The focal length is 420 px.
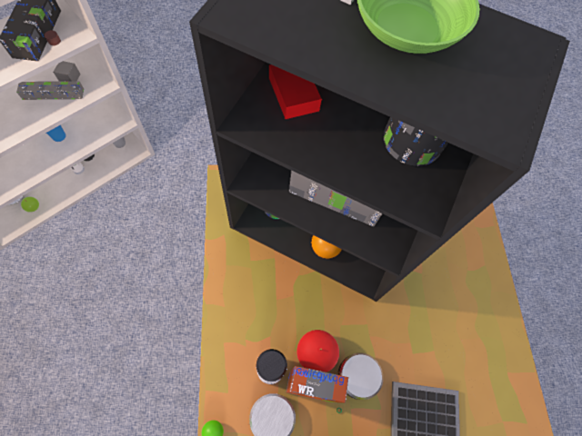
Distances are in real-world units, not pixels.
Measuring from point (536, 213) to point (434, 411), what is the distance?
132.3cm

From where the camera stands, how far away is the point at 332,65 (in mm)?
417

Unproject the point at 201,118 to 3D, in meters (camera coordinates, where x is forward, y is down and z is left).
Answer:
(1.890, -0.449, 0.404)

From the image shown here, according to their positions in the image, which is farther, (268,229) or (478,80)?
(268,229)

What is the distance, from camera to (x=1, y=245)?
1581 millimetres

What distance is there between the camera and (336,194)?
0.709 meters

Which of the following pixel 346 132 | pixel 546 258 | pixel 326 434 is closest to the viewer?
pixel 346 132

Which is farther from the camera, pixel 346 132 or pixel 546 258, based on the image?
pixel 546 258

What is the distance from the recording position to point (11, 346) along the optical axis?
146.5cm

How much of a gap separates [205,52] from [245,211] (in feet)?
1.695

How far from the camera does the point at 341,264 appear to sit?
0.918 m

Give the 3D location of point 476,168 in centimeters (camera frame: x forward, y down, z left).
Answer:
(54.2, -6.4, -24.1)

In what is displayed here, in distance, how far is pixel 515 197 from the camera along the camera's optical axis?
182.5 cm

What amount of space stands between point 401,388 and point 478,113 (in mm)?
600

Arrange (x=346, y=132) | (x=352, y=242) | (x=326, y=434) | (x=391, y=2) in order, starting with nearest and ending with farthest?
1. (x=391, y=2)
2. (x=346, y=132)
3. (x=352, y=242)
4. (x=326, y=434)

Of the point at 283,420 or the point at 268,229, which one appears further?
the point at 268,229

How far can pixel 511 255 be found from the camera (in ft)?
5.626

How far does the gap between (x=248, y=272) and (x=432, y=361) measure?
42.2cm

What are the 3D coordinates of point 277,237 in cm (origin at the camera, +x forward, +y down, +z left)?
(93.4, 4.4, 2.9)

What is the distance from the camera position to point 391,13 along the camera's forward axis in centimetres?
44.5

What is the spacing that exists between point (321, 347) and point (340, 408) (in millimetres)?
134

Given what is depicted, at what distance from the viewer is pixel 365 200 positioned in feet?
1.863

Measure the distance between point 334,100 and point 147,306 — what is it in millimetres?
1202
